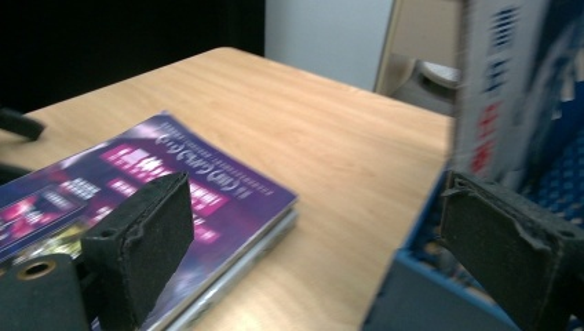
Estimate how far point (200,32) lies from the cover located at (212,171) in the physical scene. Report lengths in cm.
158.6
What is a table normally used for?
Holding things or working on
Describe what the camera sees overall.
The camera looks across a light wooden table, with the dark jaws of a gripper showing at the edges. Printed items lie on one side of the table, and a blue container with a pale printed box stands on the other. The view is a little blurry, and the background is partly dark.
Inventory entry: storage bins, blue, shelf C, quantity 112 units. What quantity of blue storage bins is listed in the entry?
112 units
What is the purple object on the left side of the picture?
It is a book or magazine with a purple cover, lying on top of a stack.
What's the camera depth reading for the cover located at (212,171) in cm?
27.0
between point (334,122) and point (200,32) which is further from camera
point (200,32)
